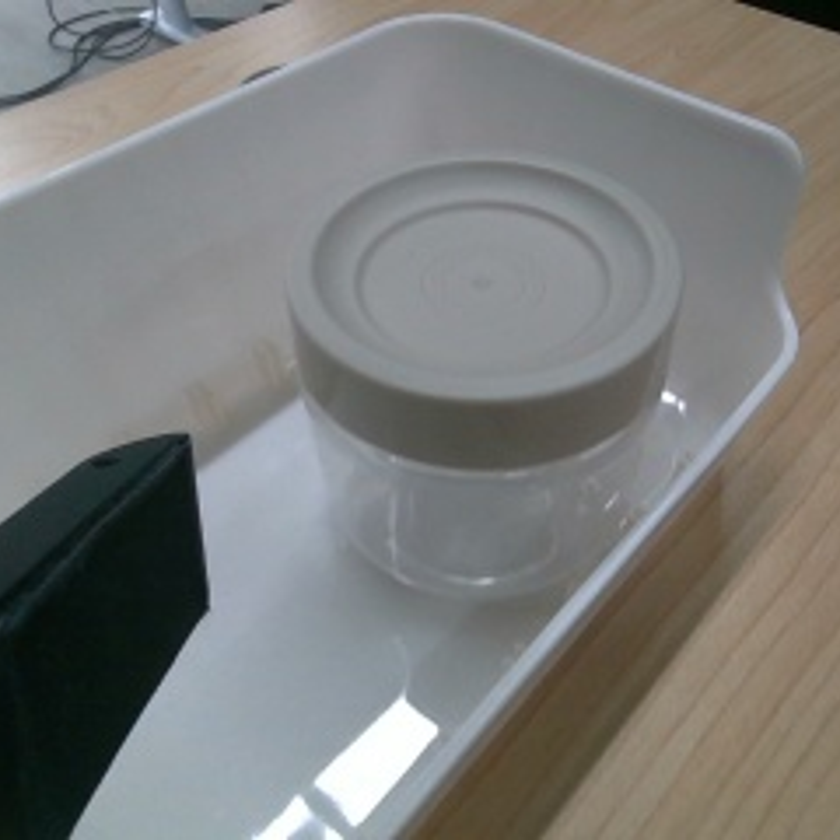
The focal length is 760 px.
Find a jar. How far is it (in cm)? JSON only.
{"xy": [484, 292], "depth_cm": 14.8}
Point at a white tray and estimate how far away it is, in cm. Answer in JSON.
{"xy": [57, 330], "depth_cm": 18.3}
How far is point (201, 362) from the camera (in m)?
0.220
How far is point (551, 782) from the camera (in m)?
0.174
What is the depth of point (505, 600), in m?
0.201
